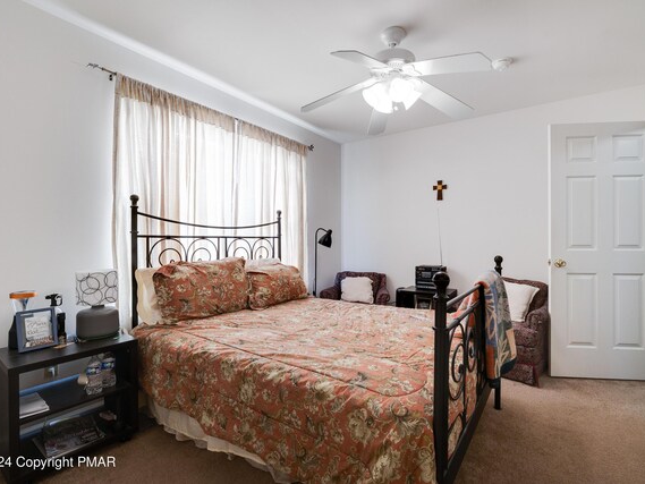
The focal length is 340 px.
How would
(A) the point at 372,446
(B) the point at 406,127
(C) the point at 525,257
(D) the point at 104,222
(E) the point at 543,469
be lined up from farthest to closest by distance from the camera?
(B) the point at 406,127 → (C) the point at 525,257 → (D) the point at 104,222 → (E) the point at 543,469 → (A) the point at 372,446

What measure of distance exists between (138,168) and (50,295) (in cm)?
104

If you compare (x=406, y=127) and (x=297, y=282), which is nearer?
(x=297, y=282)

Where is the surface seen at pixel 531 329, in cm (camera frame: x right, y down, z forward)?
(180, 75, 289)

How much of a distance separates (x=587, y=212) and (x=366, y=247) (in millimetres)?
2550

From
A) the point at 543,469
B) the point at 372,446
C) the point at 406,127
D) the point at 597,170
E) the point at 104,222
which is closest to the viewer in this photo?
the point at 372,446

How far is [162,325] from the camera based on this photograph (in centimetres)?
230

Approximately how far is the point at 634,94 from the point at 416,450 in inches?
152

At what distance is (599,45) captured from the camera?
242cm

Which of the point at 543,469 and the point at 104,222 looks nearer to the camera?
the point at 543,469

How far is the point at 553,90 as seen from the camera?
3170 mm

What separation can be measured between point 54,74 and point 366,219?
11.6 feet

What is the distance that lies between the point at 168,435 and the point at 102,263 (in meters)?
1.23

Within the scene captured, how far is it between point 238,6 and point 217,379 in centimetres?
216

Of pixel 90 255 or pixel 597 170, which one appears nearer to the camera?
pixel 90 255

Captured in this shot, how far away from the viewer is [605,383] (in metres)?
2.80

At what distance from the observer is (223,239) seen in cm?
328

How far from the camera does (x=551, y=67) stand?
2.74 meters

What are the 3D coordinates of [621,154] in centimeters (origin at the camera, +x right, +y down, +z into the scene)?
(260, -76, 288)

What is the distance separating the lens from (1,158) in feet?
6.58

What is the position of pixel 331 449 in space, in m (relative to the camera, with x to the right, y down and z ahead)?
(0.04, 0.79, 1.30)

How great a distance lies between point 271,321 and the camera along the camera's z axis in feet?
7.95

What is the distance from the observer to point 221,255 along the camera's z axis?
10.7 feet
